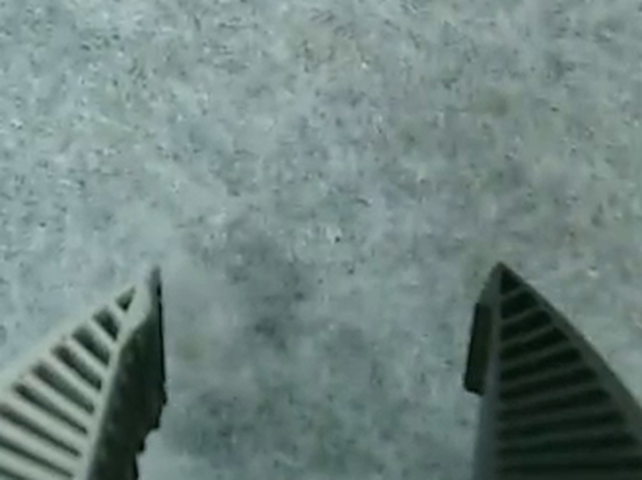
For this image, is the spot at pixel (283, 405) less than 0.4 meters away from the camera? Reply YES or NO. YES.
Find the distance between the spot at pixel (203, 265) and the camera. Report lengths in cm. 16.4 centimeters.
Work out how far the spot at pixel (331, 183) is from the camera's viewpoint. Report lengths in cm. 17.3 centimeters.
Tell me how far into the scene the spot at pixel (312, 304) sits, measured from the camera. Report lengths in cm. 16.7 centimeters.
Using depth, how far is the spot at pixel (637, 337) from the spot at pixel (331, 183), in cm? 6.9 centimeters.
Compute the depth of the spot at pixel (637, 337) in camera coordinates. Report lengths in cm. 18.2 centimeters.
